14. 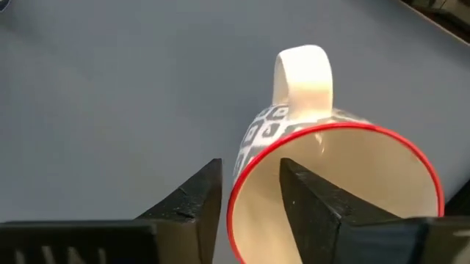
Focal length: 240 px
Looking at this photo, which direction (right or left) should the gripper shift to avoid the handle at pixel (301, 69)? Left.
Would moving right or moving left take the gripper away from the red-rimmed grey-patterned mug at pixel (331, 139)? Left.
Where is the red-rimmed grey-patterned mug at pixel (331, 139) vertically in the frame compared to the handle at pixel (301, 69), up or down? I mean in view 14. Down.
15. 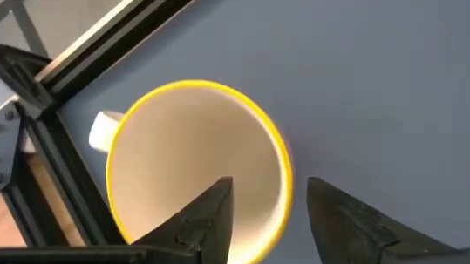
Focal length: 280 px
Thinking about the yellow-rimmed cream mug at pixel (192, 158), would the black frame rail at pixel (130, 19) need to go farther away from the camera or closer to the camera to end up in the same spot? Closer.
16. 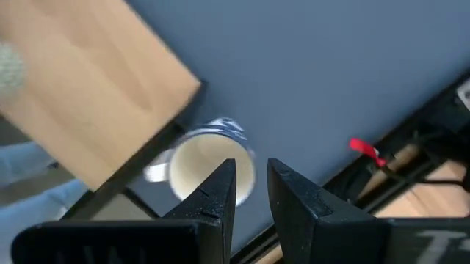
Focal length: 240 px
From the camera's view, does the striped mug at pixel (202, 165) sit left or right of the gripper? Left.
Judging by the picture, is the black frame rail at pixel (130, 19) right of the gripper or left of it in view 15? Left.
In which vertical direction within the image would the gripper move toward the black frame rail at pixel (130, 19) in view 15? Up.
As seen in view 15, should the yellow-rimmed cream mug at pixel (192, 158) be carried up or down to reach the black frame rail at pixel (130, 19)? Up.
